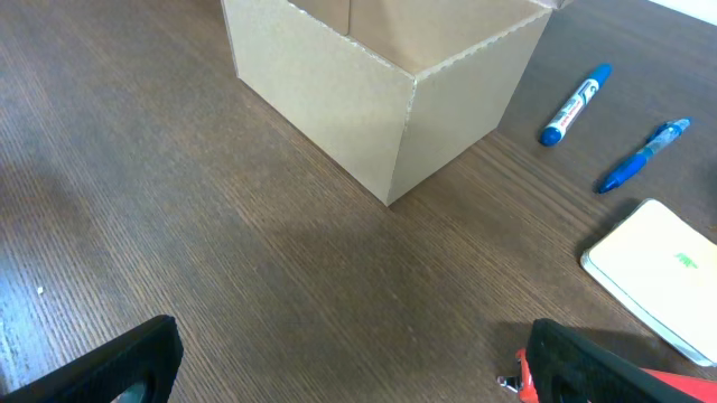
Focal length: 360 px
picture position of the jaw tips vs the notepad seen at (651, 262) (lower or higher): lower
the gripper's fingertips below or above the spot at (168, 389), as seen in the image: above
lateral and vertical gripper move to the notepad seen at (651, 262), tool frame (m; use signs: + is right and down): 0.183, 0.056
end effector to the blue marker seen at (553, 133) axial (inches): 8.5
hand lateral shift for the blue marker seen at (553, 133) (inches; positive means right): 6.2
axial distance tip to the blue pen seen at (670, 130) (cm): 23.3
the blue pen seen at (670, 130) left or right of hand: right
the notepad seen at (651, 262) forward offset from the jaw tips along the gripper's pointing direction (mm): 117
